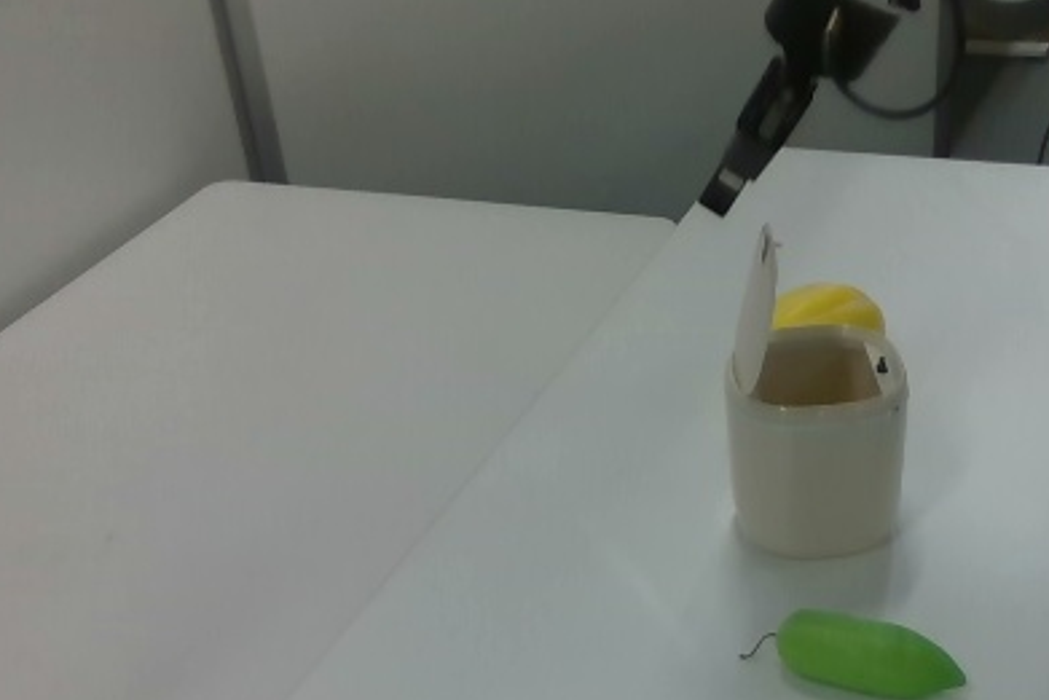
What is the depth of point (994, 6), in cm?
86.7
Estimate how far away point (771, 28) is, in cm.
102.4
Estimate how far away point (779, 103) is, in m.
1.032
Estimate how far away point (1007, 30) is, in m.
0.885
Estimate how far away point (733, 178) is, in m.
1.103
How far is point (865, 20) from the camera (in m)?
1.001
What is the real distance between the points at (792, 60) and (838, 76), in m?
0.031
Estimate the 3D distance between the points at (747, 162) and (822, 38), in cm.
9.8
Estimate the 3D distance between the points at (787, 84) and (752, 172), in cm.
6.5
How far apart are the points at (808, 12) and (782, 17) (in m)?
0.021
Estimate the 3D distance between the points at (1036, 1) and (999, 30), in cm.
3.4
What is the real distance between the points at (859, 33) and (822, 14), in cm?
2.6
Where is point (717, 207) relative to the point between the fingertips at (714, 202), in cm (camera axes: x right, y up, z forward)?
0.2, -0.5, -0.6
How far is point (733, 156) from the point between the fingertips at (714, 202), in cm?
6.0
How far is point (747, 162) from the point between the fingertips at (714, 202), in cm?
6.0
